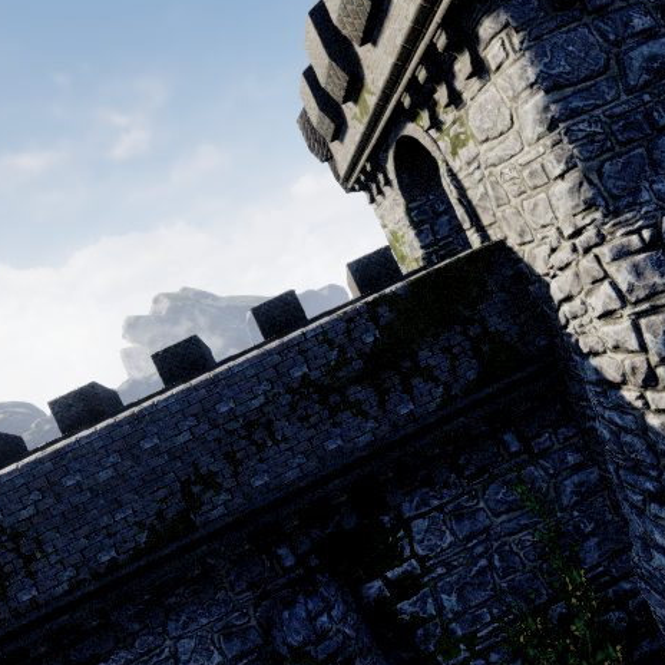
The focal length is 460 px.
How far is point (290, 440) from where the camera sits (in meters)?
8.61

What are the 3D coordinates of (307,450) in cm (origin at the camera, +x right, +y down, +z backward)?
(-49, 217, -866)

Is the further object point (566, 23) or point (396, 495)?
point (396, 495)

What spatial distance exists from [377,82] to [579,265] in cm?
582

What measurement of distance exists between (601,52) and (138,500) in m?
10.2

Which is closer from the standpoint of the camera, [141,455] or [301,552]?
[141,455]

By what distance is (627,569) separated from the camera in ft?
32.8

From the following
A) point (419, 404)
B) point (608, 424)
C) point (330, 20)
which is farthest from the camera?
point (330, 20)

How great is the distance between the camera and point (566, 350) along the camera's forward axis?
28.9 feet

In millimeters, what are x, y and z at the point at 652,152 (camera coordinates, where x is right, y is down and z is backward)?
(4427, -2519, -6503)

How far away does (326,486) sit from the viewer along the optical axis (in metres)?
8.84

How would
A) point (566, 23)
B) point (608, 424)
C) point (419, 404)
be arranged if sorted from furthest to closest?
point (419, 404)
point (608, 424)
point (566, 23)

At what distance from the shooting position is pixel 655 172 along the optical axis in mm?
6516

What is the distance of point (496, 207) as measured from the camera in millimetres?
8667

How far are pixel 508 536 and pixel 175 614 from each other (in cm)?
665

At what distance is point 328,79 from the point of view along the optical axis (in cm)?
1099

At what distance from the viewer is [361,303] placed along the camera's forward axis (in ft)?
28.7

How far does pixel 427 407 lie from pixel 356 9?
24.9 feet

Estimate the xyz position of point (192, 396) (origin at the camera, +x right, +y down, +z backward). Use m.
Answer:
(-2.59, 1.15, -8.38)

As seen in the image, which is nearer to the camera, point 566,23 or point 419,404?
point 566,23

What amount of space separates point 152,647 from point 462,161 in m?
11.1

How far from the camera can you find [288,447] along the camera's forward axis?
28.3ft

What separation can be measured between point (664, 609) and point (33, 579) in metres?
10.8
